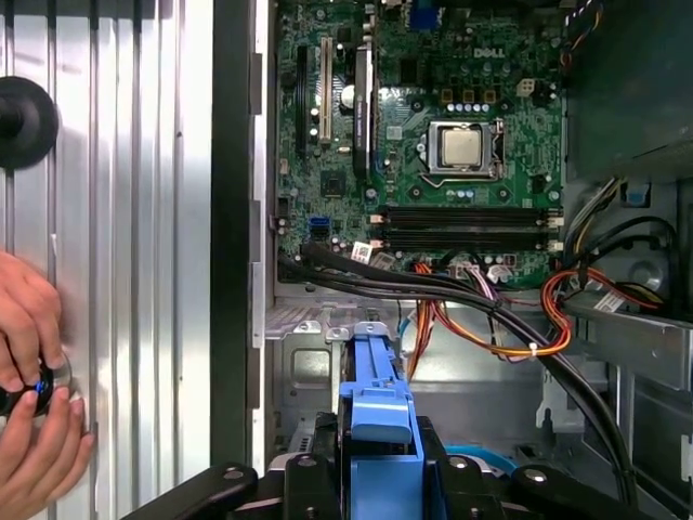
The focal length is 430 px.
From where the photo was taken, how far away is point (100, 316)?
395 millimetres

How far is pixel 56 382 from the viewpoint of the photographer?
0.39m

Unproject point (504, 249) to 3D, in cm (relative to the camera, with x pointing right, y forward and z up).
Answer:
(13.3, 36.1, 1.3)

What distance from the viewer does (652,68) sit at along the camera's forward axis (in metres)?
0.27

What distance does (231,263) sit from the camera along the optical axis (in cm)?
21.5

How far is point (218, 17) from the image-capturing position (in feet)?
0.70

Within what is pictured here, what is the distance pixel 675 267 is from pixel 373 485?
1.232ft

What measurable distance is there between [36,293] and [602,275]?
46.7 cm

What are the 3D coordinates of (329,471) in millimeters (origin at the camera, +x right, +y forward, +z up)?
(-4, 104, -50)

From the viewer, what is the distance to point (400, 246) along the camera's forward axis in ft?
1.19

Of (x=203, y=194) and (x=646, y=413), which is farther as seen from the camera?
(x=203, y=194)

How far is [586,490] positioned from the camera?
9.9 cm

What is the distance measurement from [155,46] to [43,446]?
364 mm

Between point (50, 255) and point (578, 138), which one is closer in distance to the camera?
point (578, 138)

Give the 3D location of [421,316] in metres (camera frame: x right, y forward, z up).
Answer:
(0.054, 0.311, -0.037)

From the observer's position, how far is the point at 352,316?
290 mm

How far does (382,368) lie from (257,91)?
152mm

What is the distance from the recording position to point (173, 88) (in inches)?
15.35

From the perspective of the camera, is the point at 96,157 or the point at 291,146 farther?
the point at 96,157

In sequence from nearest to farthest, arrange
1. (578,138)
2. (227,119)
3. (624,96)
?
(227,119) → (624,96) → (578,138)

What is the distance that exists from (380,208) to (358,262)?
83mm

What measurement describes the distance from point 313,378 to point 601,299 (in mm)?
248

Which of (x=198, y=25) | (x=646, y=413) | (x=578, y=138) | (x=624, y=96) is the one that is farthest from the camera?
(x=198, y=25)
